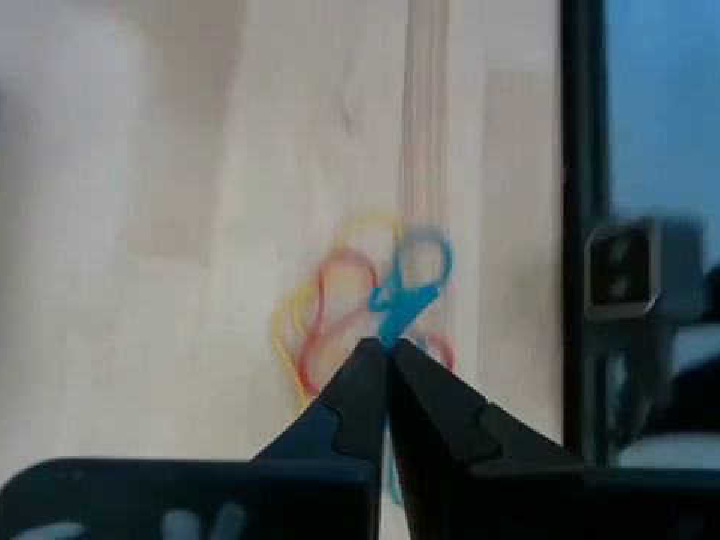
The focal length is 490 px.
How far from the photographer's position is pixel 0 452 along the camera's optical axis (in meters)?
0.206

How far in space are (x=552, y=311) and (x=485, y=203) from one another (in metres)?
0.068

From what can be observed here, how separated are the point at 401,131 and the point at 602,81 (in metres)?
0.128

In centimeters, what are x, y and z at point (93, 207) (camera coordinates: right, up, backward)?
(-13.4, 3.1, -23.5)

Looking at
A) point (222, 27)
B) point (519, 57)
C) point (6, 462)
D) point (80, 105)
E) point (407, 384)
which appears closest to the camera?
point (407, 384)

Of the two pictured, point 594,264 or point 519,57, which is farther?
point 519,57

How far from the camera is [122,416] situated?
21.9cm

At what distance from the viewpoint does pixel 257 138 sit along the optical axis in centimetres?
25.7

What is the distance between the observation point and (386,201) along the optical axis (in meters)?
0.263

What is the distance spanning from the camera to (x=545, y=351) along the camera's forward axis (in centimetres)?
26.2

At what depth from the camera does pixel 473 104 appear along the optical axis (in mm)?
284

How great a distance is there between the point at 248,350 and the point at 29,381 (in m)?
0.103

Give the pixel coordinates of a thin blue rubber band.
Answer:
[410,285]

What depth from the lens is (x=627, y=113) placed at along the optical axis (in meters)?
0.298

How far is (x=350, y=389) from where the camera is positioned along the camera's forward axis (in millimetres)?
78

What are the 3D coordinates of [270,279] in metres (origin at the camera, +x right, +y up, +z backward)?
(-0.046, -0.005, -0.244)

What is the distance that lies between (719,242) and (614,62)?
0.122 metres

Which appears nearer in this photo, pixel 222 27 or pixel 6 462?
pixel 6 462
